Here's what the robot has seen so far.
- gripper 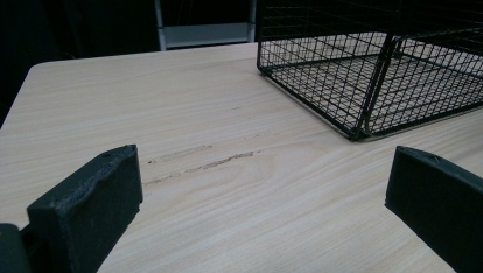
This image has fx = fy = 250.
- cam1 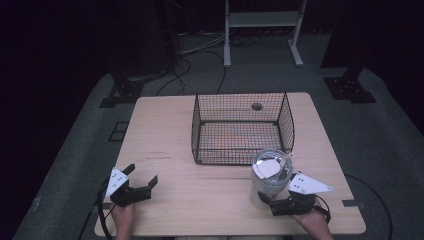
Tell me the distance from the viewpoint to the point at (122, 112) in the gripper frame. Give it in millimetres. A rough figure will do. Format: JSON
{"estimate_mm": 284}

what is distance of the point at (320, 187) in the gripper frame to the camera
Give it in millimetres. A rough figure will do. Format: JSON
{"estimate_mm": 194}

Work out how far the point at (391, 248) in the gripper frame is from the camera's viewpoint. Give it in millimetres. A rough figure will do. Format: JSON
{"estimate_mm": 151}

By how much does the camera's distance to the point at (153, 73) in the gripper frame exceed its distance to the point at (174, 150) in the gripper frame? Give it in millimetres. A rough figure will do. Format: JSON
{"estimate_mm": 158}

